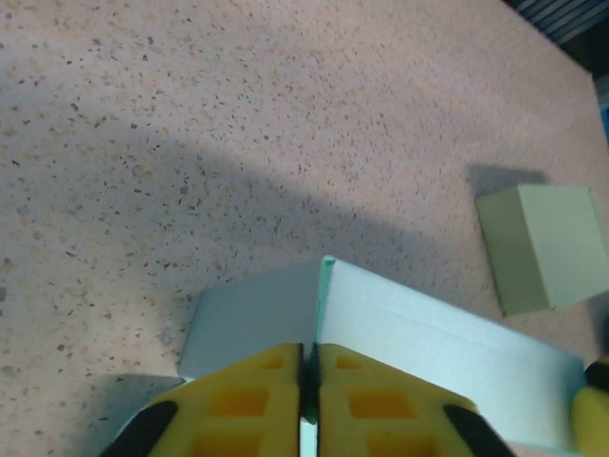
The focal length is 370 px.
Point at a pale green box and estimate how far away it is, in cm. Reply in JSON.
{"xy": [541, 245], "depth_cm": 30.0}
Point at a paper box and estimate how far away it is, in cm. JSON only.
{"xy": [427, 323], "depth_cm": 11.8}
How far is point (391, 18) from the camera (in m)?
0.327
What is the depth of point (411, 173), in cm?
29.2
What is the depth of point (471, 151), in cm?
34.9
